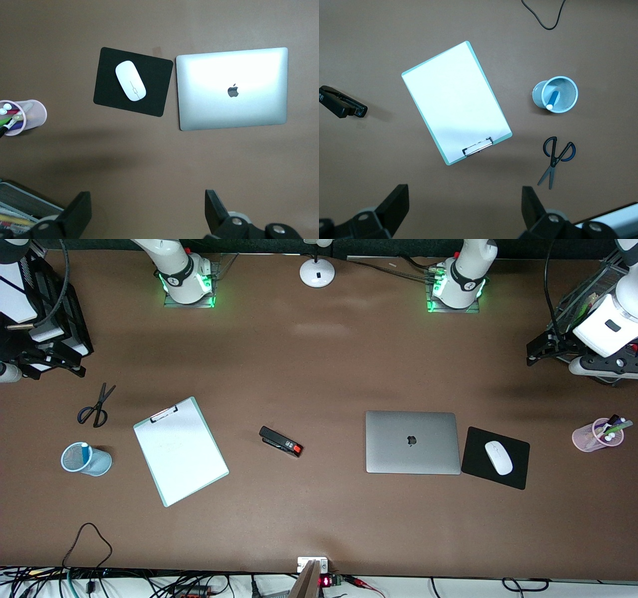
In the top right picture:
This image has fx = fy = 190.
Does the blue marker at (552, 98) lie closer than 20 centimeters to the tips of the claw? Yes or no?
no
